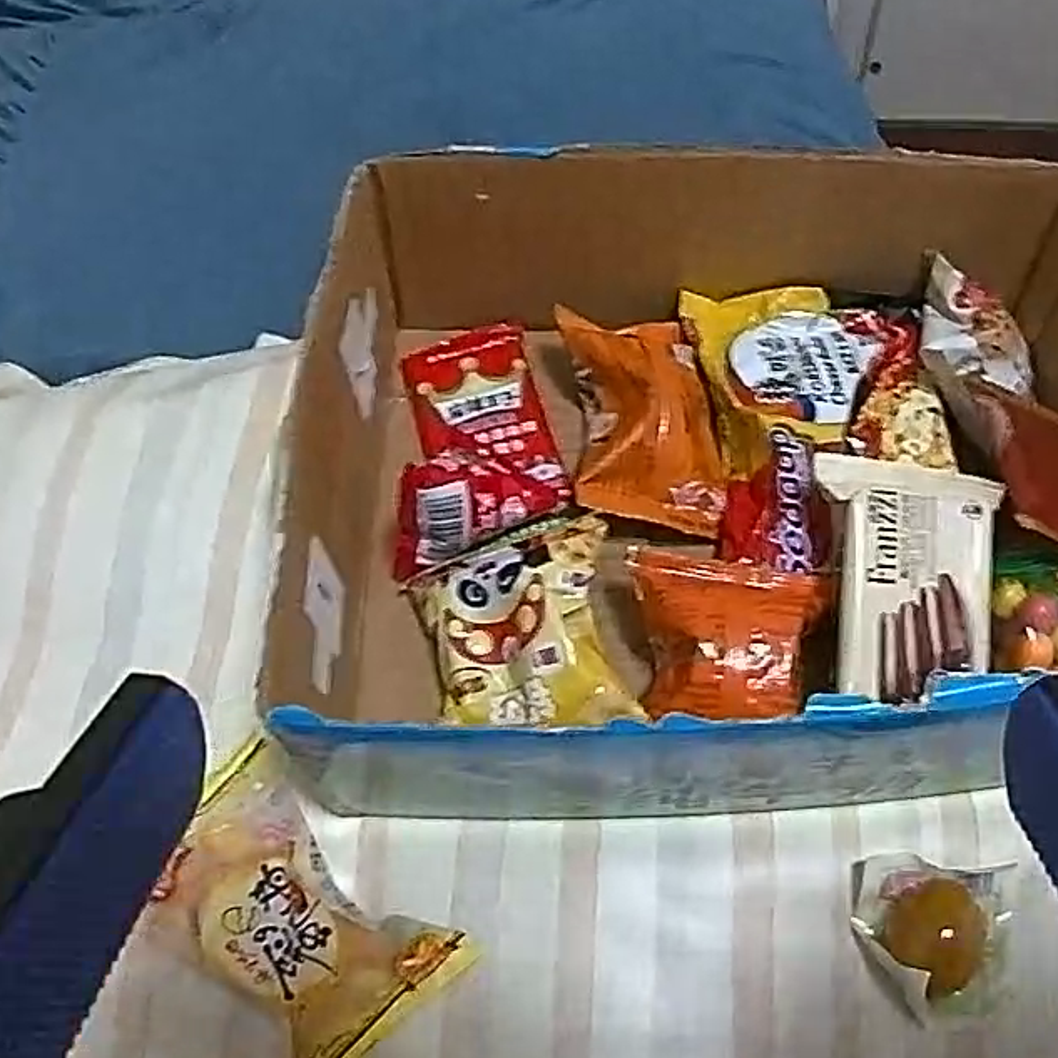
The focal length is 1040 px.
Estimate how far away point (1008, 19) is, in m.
1.921
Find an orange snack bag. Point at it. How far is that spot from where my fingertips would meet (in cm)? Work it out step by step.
Where the fingertips would meet: at (620, 651), depth: about 13.1 cm
Orange snack bag: at (651, 460), depth: about 39.8 cm
Forward = object depth - fingertip depth = 39.8 - 13.1 = 26.7 cm
Right of the fingertips: about 1.1 cm
Down from the fingertips: about -0.5 cm
Distance = sqrt(forward^2 + right^2 + down^2) = sqrt(26.7^2 + 1.1^2 + (-0.5)^2) = 26.7 cm
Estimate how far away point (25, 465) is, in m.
0.384
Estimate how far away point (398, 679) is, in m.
0.356
